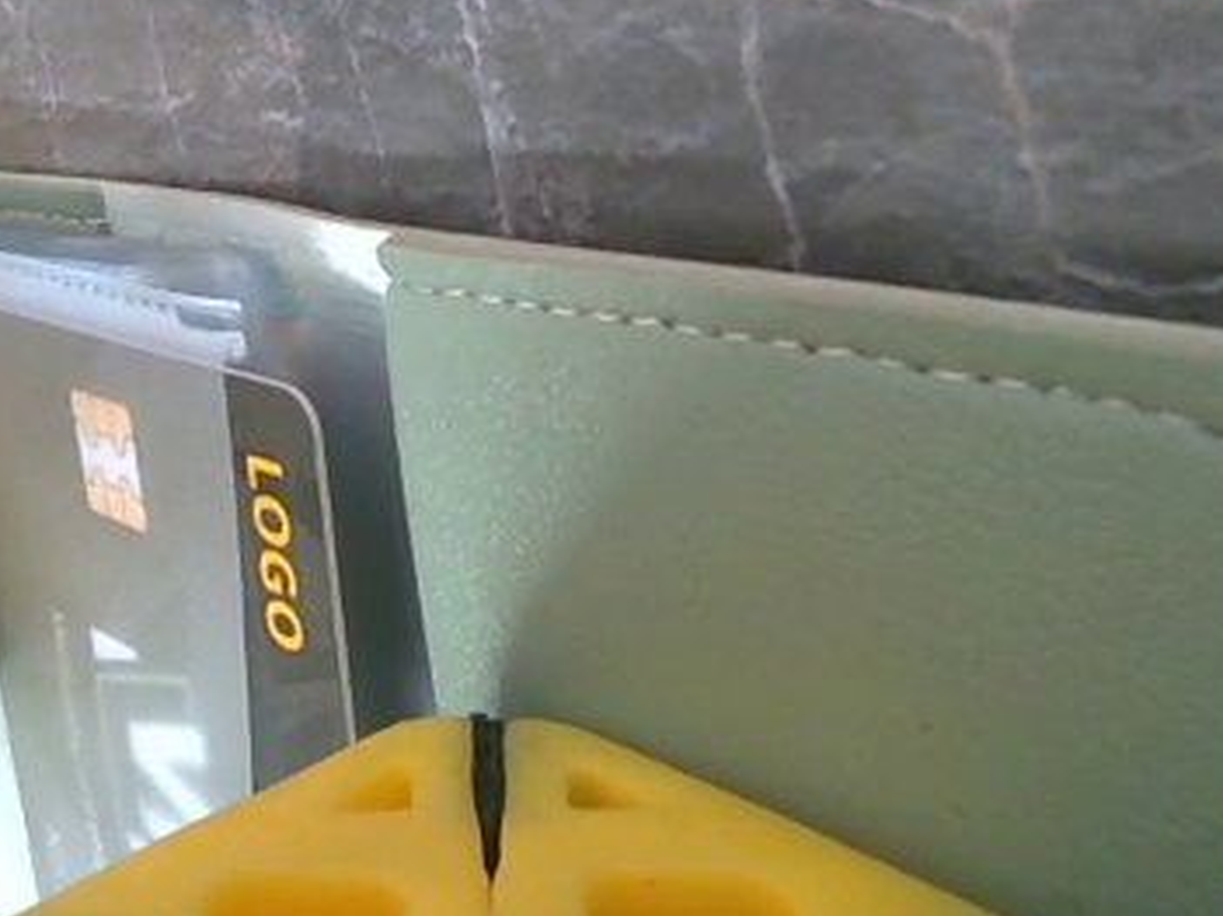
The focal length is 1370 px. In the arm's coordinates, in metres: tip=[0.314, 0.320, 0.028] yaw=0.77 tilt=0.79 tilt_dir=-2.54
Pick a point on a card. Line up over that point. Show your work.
Card: at (123, 499)
Where the gripper would land: (593, 730)
Offset right in the picture: about -0.038 m
Offset up in the picture: about 0.009 m
Picture right, in the arm's axes = (cos(yaw), sin(yaw)) = (cos(0.77), sin(0.77)) = (0.718, 0.696)
Picture up, in the arm's axes = (-sin(yaw), cos(yaw)) = (-0.696, 0.718)
Move = offset right * picture right + offset up * picture up = -0.038 * (0.718, 0.696) + 0.009 * (-0.696, 0.718) = (-0.034, -0.020) m
Goal = tip + move = (0.314, 0.320) + (-0.034, -0.020) = (0.280, 0.300) m
Distance to move = sqrt((-0.034)^2 + (-0.020)^2) = 0.039 m
Lined up already (within 0.02 m)? 0.039 >= 0.02, so no
